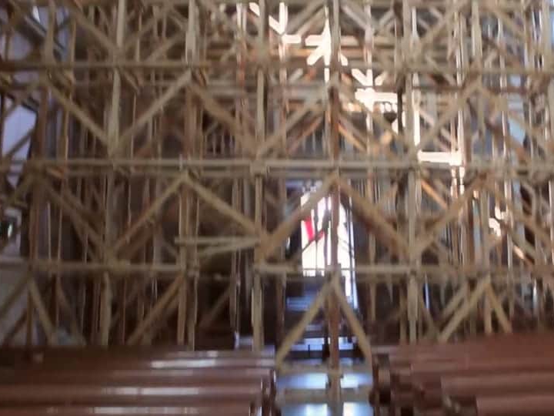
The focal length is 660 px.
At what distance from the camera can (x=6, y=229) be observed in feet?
28.4

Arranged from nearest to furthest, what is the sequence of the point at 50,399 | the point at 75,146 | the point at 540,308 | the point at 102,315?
the point at 50,399, the point at 102,315, the point at 540,308, the point at 75,146

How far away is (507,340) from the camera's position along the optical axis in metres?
6.76

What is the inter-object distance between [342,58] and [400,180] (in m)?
4.52

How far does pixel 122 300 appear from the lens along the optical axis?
8.42 meters

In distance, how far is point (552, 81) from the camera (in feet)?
25.5

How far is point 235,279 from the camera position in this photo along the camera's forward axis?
9.53 meters

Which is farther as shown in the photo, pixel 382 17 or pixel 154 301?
pixel 382 17

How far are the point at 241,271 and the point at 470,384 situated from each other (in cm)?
670

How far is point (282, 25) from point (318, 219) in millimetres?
3364

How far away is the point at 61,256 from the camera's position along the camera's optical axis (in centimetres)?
974

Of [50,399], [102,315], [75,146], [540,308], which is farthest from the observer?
[75,146]

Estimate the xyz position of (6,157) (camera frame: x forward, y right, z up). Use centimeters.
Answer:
(731, -294, 55)

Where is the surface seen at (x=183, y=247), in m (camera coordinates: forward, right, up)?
(7.32, -1.03, -0.44)

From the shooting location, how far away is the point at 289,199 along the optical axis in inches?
460

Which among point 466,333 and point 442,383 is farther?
point 466,333

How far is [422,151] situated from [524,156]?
13.3 ft

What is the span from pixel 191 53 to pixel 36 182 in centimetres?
218

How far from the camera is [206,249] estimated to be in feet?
26.3

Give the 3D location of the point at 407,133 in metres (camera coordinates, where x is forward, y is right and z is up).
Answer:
(7.54, 1.49, 0.85)

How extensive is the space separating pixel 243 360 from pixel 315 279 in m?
6.13

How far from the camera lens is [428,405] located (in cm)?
513

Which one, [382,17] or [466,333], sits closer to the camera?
[466,333]
